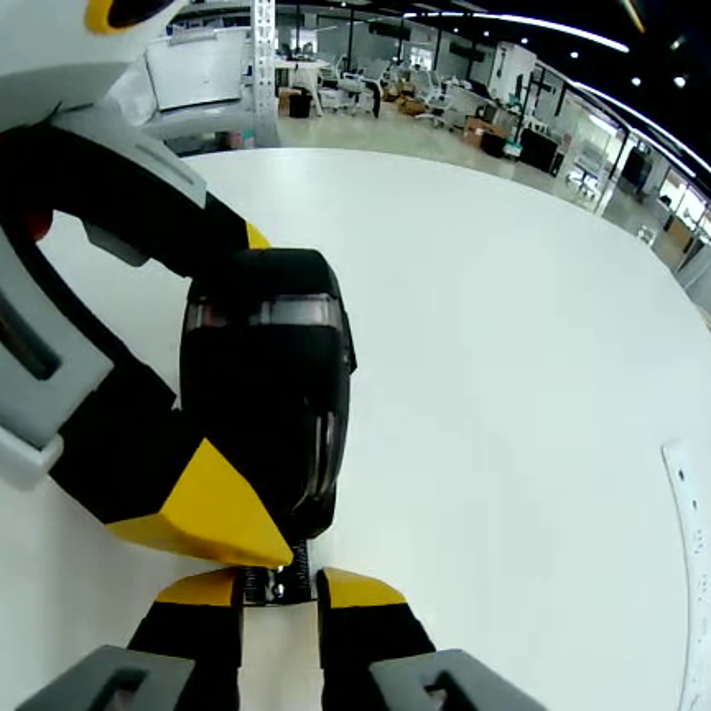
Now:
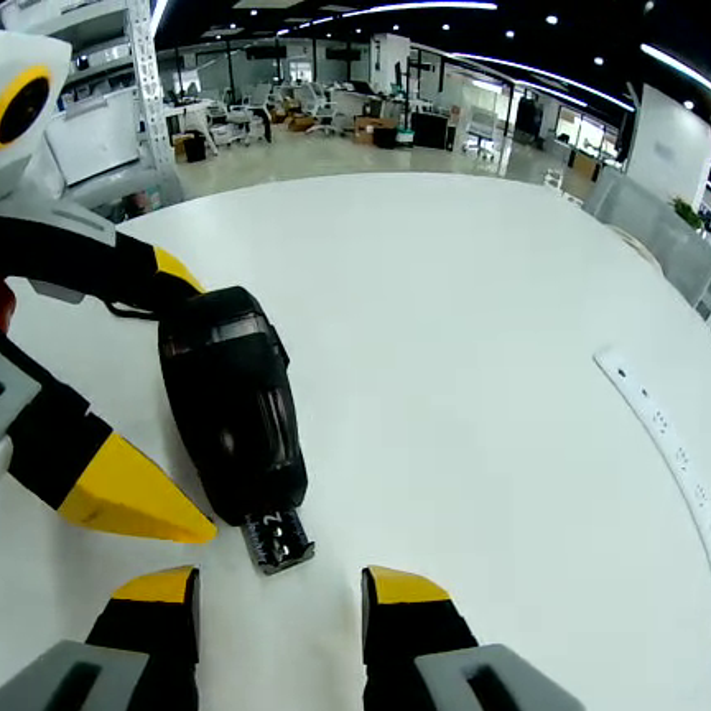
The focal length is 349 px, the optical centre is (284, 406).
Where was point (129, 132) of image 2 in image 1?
[234, 72]
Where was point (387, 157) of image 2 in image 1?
[491, 164]
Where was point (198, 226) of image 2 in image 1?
[285, 175]
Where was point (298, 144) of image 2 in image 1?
[405, 126]
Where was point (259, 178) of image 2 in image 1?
[358, 149]
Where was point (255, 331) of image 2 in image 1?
[324, 322]
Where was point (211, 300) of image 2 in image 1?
[272, 261]
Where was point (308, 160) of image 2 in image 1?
[412, 145]
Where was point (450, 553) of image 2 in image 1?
[459, 636]
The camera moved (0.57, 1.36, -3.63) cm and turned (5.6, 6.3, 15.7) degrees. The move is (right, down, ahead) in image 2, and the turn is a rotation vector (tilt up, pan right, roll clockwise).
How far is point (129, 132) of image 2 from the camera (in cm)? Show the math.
In image 1: (234, 72)
Lens distortion: too large to triangulate
Estimated depth ≈ 72.0 cm
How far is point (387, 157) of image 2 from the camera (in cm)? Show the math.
In image 1: (491, 164)
Lens distortion: too large to triangulate
Estimated depth ≈ 300.2 cm
